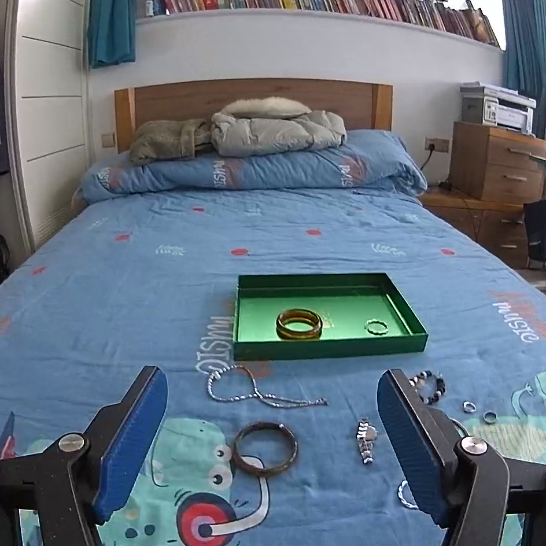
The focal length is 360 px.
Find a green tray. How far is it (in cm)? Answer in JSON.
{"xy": [404, 343], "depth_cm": 51.8}
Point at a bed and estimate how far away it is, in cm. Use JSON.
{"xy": [380, 242], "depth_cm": 97.0}
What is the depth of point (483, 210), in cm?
173.3
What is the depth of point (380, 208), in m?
1.30
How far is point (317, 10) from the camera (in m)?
1.60
